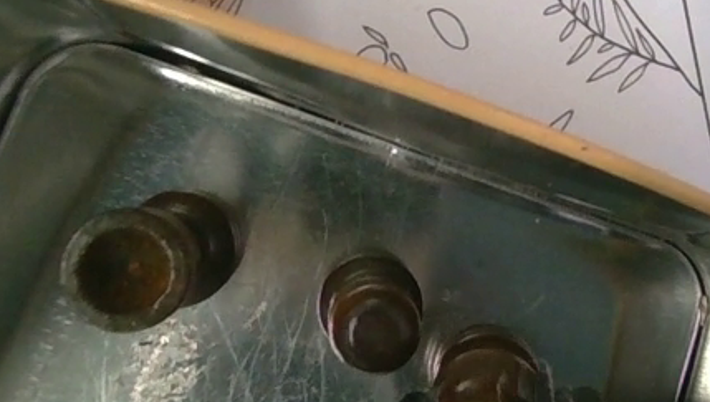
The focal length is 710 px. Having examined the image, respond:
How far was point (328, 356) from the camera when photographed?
0.374 ft

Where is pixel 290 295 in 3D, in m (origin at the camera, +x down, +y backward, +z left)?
(0.014, -0.114, 0.009)

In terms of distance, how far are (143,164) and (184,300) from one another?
0.076 ft

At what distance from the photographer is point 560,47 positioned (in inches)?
4.60

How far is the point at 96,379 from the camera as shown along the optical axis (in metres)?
0.114

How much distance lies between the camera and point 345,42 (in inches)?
4.59

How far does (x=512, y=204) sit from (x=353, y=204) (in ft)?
0.083

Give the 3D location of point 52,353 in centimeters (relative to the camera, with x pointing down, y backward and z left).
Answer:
(2.2, -11.4, 4.3)

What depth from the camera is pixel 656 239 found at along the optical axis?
0.365ft

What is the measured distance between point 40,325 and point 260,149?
0.133 ft

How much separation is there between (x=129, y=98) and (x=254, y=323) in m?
0.039

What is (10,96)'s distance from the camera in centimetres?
11.3

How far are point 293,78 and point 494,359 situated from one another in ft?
0.159

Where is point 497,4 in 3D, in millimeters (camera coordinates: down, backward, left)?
(-33, -117, -24)

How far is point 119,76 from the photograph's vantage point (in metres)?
0.113

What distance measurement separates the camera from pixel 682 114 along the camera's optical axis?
0.117m

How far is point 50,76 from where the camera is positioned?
11.4 cm

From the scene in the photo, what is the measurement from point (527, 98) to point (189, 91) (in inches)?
2.11
